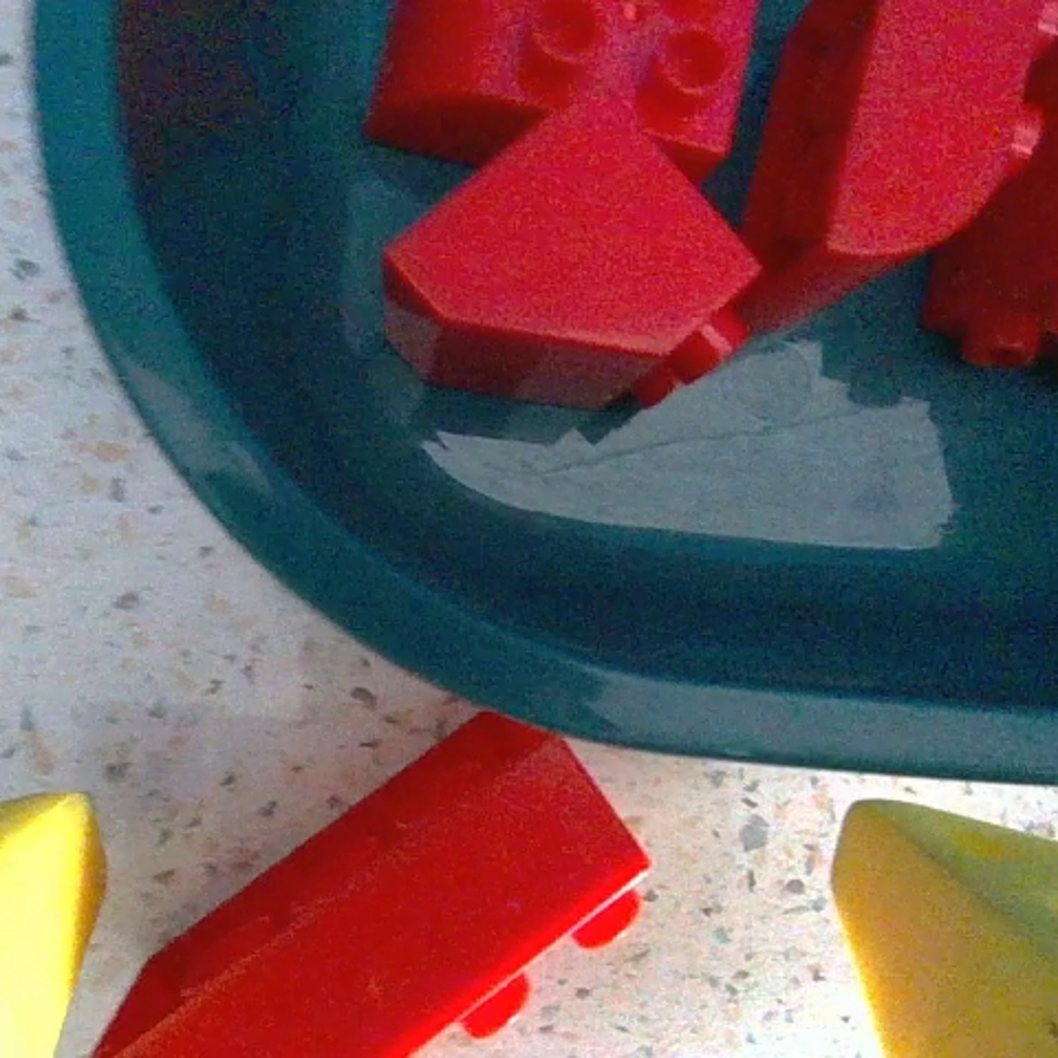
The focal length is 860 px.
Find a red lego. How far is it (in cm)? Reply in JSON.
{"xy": [477, 67], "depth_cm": 10.5}
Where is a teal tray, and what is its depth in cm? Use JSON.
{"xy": [873, 552], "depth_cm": 12.6}
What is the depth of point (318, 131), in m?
0.124
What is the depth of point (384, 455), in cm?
12.2
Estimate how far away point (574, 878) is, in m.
0.093
